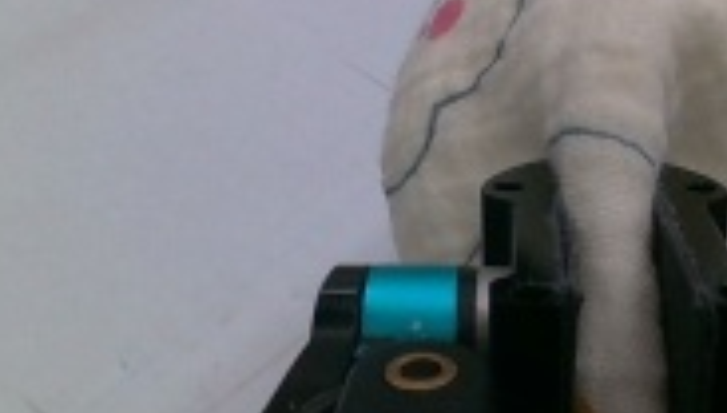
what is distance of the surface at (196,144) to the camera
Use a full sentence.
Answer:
The camera is separated from the surface at (196,144) by 29.5 centimeters.
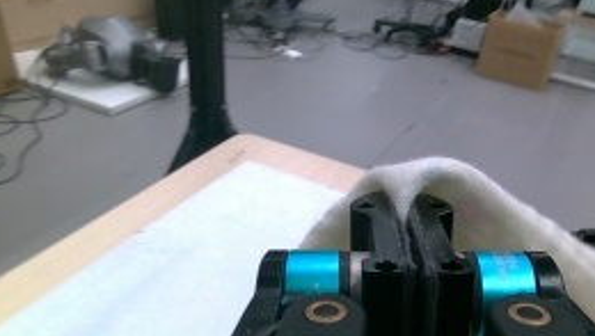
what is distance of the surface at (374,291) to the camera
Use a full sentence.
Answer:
The camera is separated from the surface at (374,291) by 7.8 centimeters.
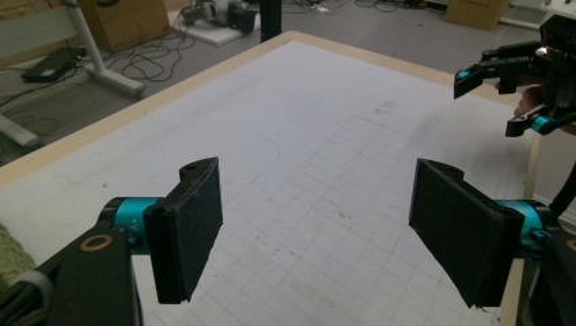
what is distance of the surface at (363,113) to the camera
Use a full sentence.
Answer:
The camera is separated from the surface at (363,113) by 47.9 centimeters.
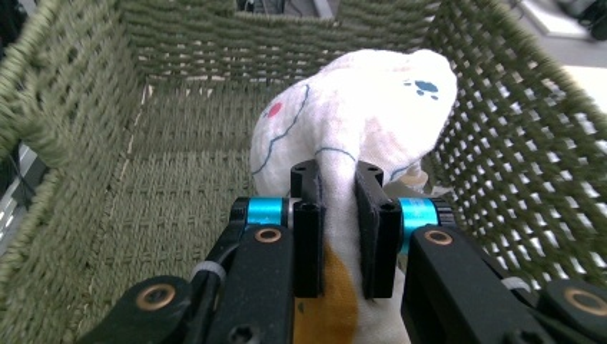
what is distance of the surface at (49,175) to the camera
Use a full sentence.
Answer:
The camera is separated from the surface at (49,175) by 14.2 centimeters.
